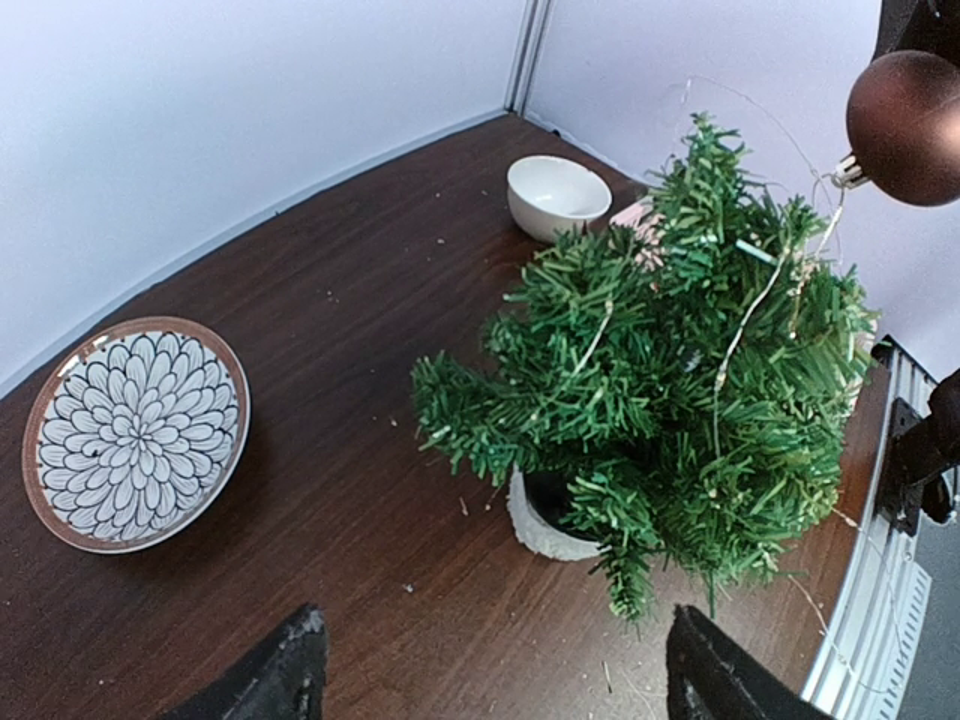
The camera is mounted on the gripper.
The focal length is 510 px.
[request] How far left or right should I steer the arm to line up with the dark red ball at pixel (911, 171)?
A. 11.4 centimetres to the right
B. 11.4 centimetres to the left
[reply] A. 11.4 centimetres to the right
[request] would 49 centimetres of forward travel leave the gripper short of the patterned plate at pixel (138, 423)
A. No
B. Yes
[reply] A. No
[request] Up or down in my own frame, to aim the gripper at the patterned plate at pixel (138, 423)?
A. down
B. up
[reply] A. down
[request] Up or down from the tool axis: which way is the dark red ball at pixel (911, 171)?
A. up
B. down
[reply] A. up
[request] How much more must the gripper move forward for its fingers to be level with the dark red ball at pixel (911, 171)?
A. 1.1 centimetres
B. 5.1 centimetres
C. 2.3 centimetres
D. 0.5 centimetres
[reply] B. 5.1 centimetres
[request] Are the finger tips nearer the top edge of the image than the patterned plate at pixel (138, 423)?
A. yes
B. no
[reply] B. no
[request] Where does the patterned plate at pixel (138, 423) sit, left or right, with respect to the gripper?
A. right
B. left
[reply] B. left
